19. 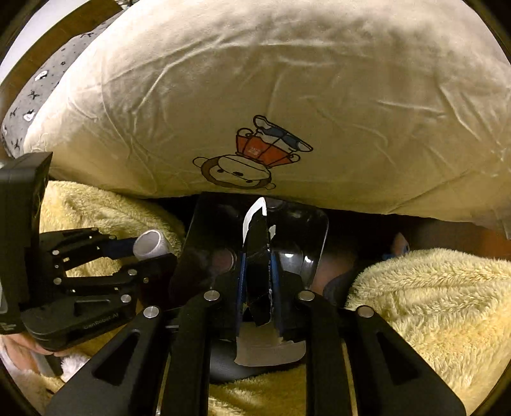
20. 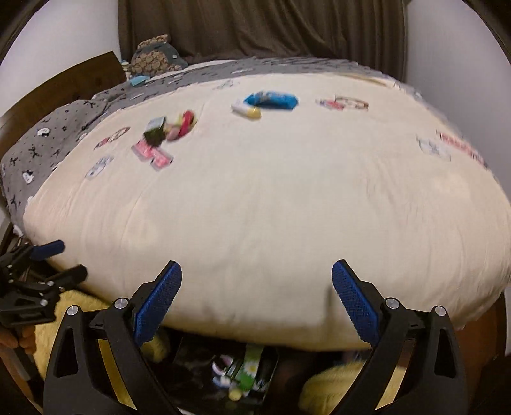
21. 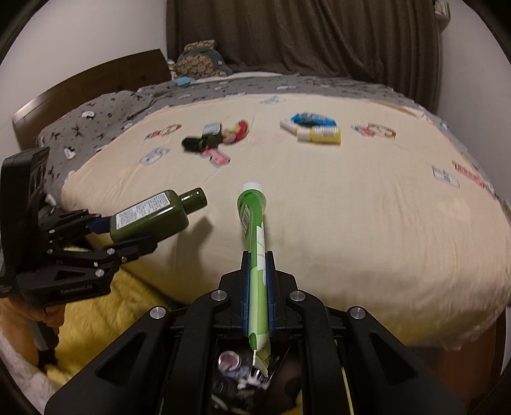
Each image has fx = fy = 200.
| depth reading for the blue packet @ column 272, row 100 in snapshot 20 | 31 centimeters |
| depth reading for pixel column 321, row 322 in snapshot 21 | 6 centimeters |
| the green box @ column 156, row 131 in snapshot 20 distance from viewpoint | 27 centimeters |
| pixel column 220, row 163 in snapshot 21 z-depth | 31 centimeters |
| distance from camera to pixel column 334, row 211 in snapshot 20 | 16 centimeters |
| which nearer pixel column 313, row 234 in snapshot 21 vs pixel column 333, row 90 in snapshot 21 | pixel column 313, row 234 in snapshot 21 |
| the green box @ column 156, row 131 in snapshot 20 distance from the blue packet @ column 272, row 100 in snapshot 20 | 21 centimeters |
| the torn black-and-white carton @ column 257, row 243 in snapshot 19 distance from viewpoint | 12 centimeters |
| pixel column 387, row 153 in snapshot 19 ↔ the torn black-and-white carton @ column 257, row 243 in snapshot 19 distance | 11 centimeters |
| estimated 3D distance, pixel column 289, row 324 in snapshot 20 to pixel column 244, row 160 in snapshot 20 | 18 centimeters |
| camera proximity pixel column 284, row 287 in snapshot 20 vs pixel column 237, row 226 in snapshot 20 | pixel column 284, row 287 in snapshot 20 |
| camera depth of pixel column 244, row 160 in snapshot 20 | 22 centimeters |
